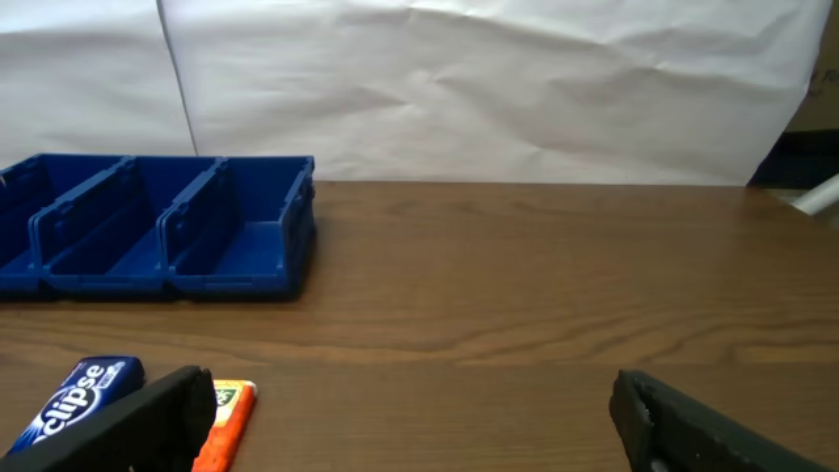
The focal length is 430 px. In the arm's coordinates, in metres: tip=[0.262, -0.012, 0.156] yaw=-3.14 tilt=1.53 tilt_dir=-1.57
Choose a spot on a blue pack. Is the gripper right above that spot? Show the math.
Blue pack: at (109, 375)
Going straight down, the gripper lands: below the image
Gap right in the image ~ -0.199 m
Gap up in the image ~ 0.117 m
Image right, in the arm's axes = (cos(yaw), sin(yaw)) = (cos(-3.14), sin(-3.14)) = (-1.000, -0.002)
Image up, in the arm's axes = (-sin(yaw), cos(yaw)) = (0.002, -1.000)
Move = gap right * image right + gap up * image up = -0.199 * (-1.000, -0.002) + 0.117 * (0.002, -1.000) = (0.199, -0.117) m
New position = tip + move = (0.262, -0.012) + (0.199, -0.117) = (0.461, -0.129) m
Length of the move = sqrt(0.199**2 + (-0.117)**2) = 0.231 m
Lined up (within 0.02 m)? 0.231 >= 0.02, so no
